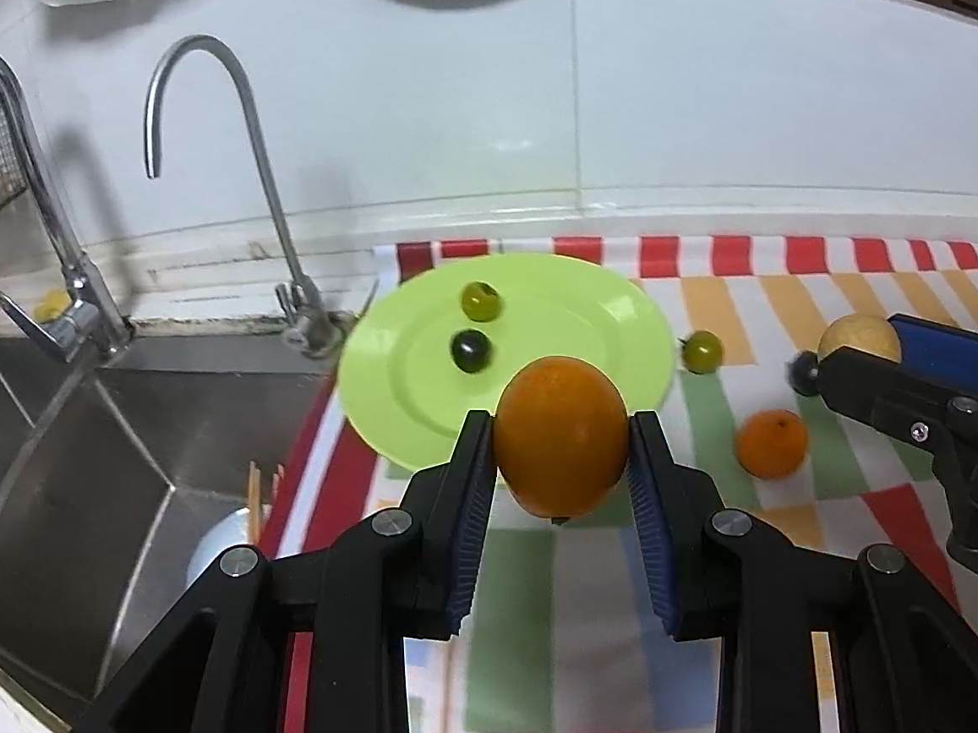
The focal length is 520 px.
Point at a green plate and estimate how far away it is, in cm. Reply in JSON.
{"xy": [404, 392], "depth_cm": 32.2}
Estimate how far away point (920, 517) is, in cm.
22.3
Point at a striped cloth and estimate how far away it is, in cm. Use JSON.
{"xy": [559, 705], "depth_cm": 17.0}
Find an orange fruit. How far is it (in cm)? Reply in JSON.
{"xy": [559, 430], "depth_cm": 10.7}
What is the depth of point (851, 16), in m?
0.34
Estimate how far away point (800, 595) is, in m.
0.06
